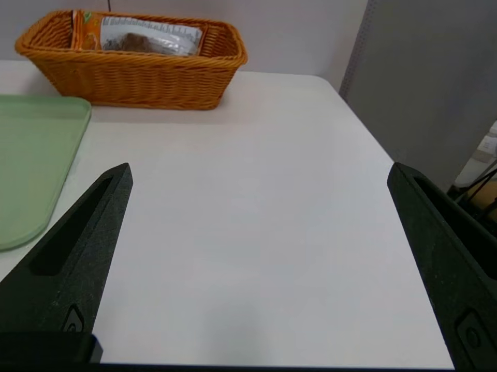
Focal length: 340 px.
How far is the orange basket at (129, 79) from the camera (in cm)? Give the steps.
Real size ≈ 26.1 cm
Edges: (19, 53), (237, 67)
Size in pixels = √((237 − 19)² + (67 − 53)²) = 218 px
Distance from the camera = focal length × real size ÷ size in pixels = 340 × 26.1 ÷ 218 = 40.7 cm
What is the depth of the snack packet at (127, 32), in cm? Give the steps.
Real size ≈ 20.0 cm
Edges: (73, 29), (201, 37)
Size in pixels = √((201 − 73)² + (37 − 29)²) = 128 px
Distance from the camera = focal length × real size ÷ size in pixels = 340 × 20.0 ÷ 128 = 53.1 cm
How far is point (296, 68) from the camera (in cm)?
64.3
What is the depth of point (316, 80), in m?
0.633
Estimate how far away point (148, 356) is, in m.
0.227
